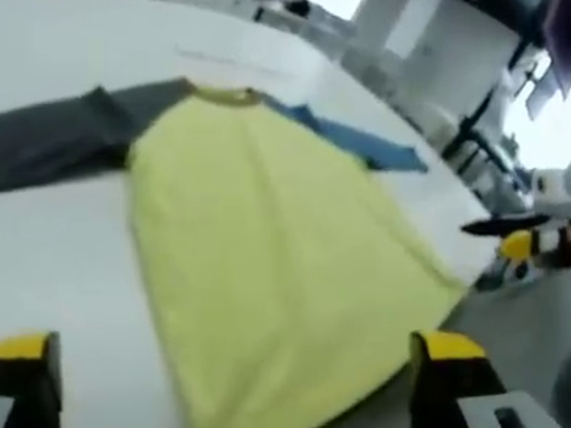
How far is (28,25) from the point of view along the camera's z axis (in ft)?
1.126

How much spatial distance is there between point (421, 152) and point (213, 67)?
564 millimetres

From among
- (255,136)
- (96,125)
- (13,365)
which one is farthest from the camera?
(255,136)

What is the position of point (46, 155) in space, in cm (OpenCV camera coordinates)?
(-20.1, -5.0, 20.1)

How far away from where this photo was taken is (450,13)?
3.885 meters

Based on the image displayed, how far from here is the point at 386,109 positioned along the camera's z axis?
0.923 metres

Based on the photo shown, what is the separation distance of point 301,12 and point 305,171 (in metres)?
3.066

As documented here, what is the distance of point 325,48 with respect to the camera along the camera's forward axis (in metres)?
2.332

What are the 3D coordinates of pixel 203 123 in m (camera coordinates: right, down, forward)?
(-0.095, -0.107, 0.343)

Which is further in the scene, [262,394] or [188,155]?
[188,155]

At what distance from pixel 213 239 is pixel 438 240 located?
36.7 cm

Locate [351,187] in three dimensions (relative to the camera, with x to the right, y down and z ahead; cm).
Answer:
(9.0, -3.5, 40.6)

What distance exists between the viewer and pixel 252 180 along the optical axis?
0.311m

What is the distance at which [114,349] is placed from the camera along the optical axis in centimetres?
14.4

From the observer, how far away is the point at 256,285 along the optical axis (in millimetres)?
224

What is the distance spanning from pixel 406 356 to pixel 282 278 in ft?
0.463

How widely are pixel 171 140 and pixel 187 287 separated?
16.3 centimetres

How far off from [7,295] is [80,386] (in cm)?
7.2

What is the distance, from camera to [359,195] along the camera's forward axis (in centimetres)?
40.0

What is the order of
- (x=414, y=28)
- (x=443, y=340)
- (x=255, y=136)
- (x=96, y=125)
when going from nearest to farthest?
(x=443, y=340) < (x=96, y=125) < (x=255, y=136) < (x=414, y=28)

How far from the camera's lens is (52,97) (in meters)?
0.253

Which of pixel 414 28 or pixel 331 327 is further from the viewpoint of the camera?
pixel 414 28
